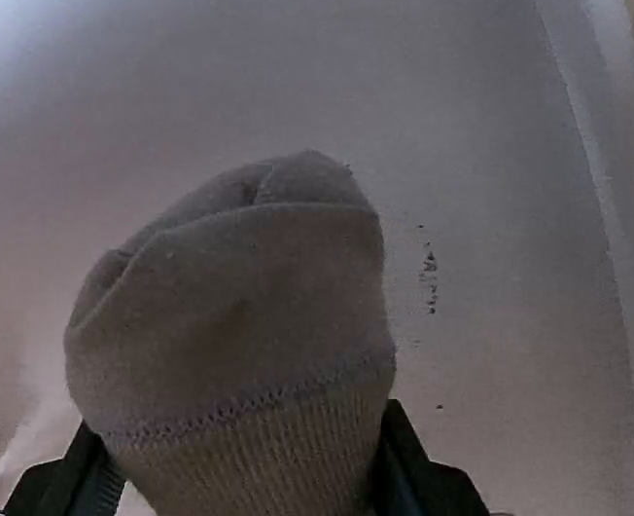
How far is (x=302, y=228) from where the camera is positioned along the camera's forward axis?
8.6 cm

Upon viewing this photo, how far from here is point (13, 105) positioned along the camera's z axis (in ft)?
0.702

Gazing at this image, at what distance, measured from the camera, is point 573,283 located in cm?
17.3

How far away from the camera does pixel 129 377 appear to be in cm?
8.0

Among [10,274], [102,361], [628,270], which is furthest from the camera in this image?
[10,274]

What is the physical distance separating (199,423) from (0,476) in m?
0.225

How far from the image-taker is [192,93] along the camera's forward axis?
0.640 ft

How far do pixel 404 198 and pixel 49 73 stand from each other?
0.142 metres

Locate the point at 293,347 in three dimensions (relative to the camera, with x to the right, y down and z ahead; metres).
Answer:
(-0.003, 0.012, 0.083)

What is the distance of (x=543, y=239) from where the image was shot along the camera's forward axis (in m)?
0.174

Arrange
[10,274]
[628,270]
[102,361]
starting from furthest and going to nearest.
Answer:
1. [10,274]
2. [628,270]
3. [102,361]

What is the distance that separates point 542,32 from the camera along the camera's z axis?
165 mm

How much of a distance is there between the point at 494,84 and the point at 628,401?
10.9cm

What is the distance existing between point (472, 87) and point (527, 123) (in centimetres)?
2.0

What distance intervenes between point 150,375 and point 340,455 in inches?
1.22

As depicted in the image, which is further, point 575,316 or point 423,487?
point 575,316

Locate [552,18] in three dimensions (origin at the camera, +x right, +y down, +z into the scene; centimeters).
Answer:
(7.2, -7.0, 15.9)

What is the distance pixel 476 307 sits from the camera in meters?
0.182

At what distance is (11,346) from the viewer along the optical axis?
0.756 ft

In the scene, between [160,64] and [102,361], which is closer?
[102,361]

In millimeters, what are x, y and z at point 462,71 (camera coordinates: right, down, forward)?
(45, -56, 173)

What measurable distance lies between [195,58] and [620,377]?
0.175m

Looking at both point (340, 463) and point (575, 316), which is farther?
point (575, 316)
